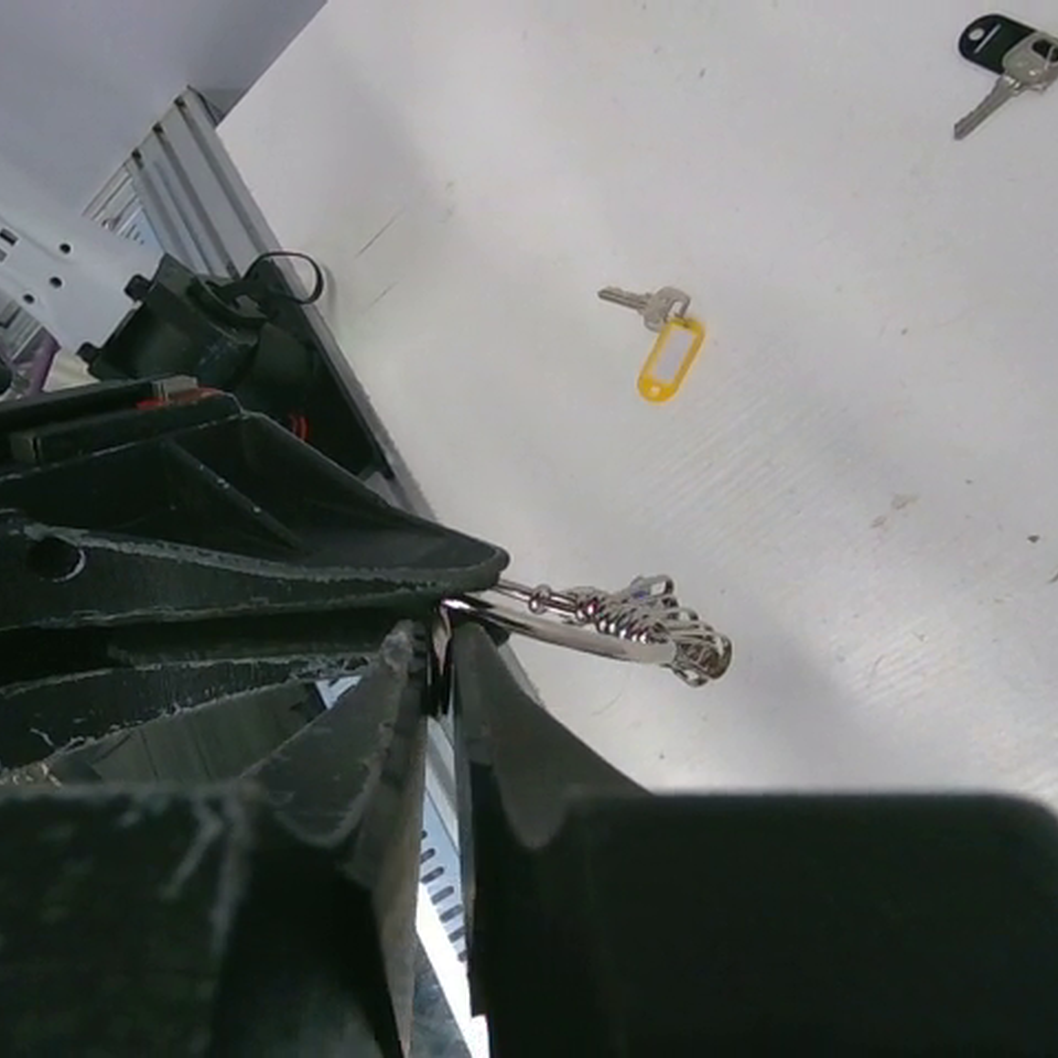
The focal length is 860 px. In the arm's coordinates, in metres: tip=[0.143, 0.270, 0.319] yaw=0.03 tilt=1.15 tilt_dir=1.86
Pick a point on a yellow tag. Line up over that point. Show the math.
Yellow tag: at (657, 384)
Going straight down, the gripper lands at: (768, 683)
Offset right in the picture ≈ -0.046 m
Offset up in the picture ≈ 0.159 m
Picture right, in the arm's axes = (cos(yaw), sin(yaw)) = (cos(0.03), sin(0.03)) = (1.000, 0.030)
Picture up, in the arm's axes = (-sin(yaw), cos(yaw)) = (-0.030, 1.000)
Move = offset right × picture right + offset up × picture up = -0.046 × (1.000, 0.030) + 0.159 × (-0.030, 1.000) = (-0.051, 0.158) m
Goal = tip + move = (0.143, 0.270) + (-0.051, 0.158) = (0.092, 0.428) m
Length of the move = √((-0.051)² + 0.158²) = 0.166 m
Lined up before moving (within 0.02 m)? 0.166 ≥ 0.02, so no
